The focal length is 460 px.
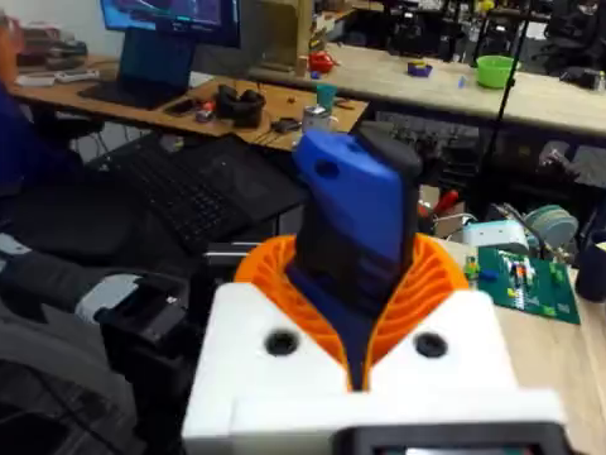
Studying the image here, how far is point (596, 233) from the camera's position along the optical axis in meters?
0.77

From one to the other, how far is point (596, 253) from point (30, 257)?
79.9 cm

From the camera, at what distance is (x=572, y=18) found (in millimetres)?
4991

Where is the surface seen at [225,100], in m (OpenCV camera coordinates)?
(-0.275, -0.455, 1.671)

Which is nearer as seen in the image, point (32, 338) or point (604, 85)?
point (32, 338)

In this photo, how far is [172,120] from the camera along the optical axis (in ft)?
5.36

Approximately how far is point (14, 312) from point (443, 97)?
2.07 m

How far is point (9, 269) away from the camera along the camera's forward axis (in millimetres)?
464

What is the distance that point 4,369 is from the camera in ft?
5.80

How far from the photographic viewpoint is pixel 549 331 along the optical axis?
684 millimetres

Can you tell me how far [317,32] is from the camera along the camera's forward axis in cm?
264.4

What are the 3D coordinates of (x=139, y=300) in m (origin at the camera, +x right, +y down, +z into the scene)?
(-0.148, 0.066, 0.437)

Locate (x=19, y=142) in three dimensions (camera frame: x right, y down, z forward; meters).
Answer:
(-1.039, -0.316, 1.788)

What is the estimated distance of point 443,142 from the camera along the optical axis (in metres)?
2.94

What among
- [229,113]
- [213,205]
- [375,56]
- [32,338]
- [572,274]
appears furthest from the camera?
[375,56]

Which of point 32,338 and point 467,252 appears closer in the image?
point 32,338

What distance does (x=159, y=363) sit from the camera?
39.7 centimetres

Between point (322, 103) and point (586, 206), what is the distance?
144.4 centimetres

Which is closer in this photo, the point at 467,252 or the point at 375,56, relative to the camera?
the point at 467,252

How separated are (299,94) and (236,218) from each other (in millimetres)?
1180

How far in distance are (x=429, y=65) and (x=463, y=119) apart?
24.35 inches

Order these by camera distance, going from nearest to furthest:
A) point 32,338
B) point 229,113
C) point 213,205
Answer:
point 32,338 < point 213,205 < point 229,113

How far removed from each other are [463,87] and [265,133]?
1.26m
